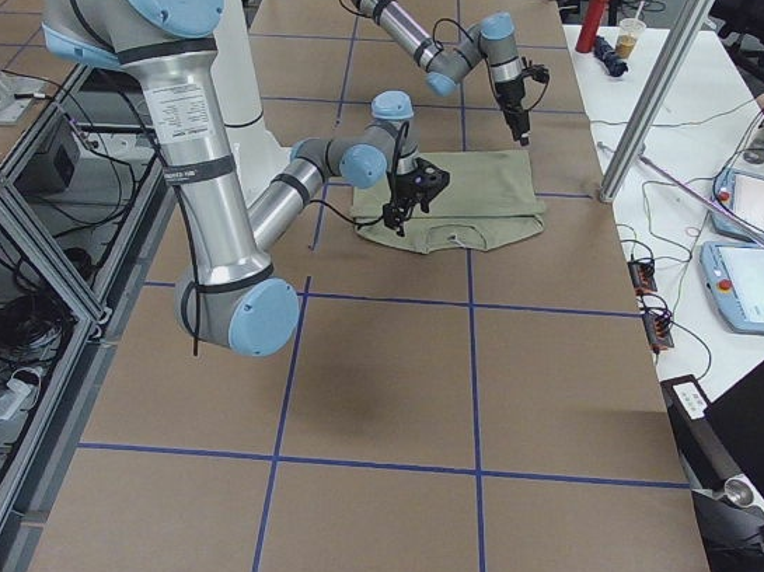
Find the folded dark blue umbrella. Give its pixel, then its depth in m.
(603, 51), 2.025 m
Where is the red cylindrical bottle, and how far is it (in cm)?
(596, 9), 195.2 cm
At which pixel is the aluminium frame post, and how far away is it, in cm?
(696, 6), 101.6 cm
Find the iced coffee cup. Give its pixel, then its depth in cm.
(630, 31), 201.9 cm
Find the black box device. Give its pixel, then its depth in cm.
(55, 164), 243.0 cm
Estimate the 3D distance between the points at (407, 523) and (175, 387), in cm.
55.6
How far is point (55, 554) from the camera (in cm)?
92.0
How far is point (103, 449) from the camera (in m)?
1.027
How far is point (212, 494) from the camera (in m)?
0.981
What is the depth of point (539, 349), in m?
1.166
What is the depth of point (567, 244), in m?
1.347
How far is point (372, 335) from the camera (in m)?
1.183
